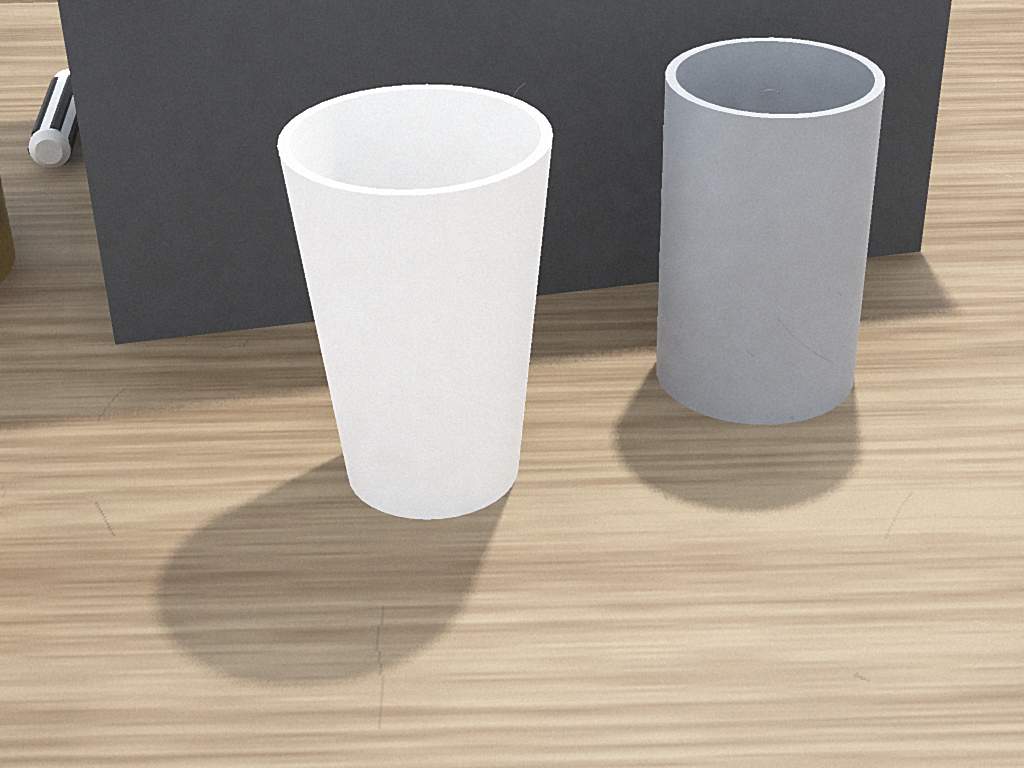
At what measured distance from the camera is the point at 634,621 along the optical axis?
17.70 inches

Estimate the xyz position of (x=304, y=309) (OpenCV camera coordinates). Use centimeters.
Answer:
(-7.4, -2.6, 58.9)

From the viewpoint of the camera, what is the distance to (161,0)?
523 mm

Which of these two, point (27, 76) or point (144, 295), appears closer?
point (144, 295)

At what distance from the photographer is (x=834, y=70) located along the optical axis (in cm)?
52.3

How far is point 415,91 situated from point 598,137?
0.11 meters

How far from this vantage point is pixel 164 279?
22.53 inches

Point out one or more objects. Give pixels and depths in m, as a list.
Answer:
- screwdriver (55, 124): 0.704 m

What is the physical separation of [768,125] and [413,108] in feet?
0.34

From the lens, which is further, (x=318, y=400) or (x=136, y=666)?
(x=318, y=400)

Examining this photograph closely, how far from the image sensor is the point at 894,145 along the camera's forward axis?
60.3cm

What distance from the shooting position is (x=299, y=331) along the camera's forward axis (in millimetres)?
587

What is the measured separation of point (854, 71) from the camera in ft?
1.69

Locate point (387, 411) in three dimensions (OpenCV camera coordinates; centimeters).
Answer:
(-3.5, 0.8, 46.8)

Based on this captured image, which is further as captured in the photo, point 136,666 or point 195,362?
point 195,362

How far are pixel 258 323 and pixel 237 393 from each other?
4.4 centimetres

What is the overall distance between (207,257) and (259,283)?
0.068 ft

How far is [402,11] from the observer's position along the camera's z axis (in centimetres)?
54.0
